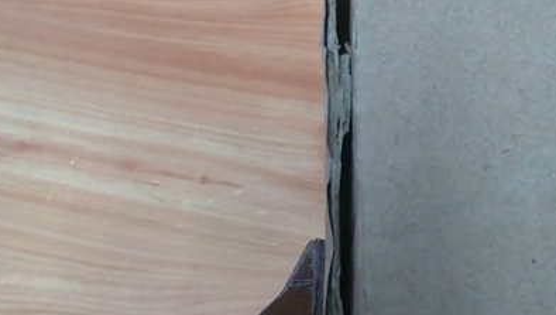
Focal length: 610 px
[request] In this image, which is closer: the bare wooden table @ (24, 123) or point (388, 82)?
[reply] Point (388, 82).
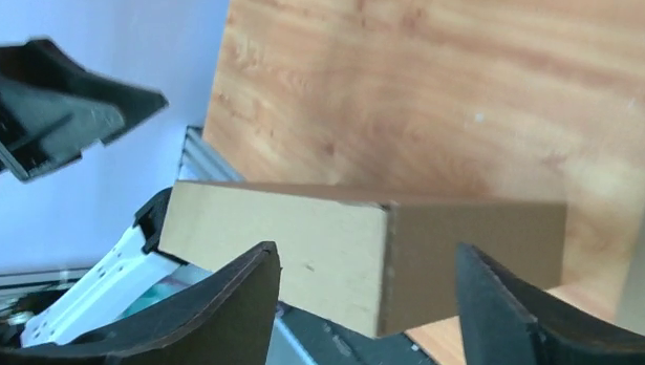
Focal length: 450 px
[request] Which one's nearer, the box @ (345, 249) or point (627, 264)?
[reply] The box @ (345, 249).
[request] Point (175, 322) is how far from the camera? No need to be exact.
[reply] 0.08m.
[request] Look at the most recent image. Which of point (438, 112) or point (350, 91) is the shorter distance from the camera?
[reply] Point (438, 112).
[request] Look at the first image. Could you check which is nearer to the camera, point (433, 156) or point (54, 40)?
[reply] Point (433, 156).
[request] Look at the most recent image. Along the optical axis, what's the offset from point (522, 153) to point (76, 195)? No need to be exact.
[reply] 0.47m.
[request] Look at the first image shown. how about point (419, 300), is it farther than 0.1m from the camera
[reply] No.
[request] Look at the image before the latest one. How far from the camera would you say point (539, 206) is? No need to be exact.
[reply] 0.06m.
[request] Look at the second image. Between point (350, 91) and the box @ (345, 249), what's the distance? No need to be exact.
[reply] 0.31m.
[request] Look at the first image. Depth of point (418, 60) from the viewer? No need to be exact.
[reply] 0.07m.
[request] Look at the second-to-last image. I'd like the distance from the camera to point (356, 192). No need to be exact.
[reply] 0.06m.
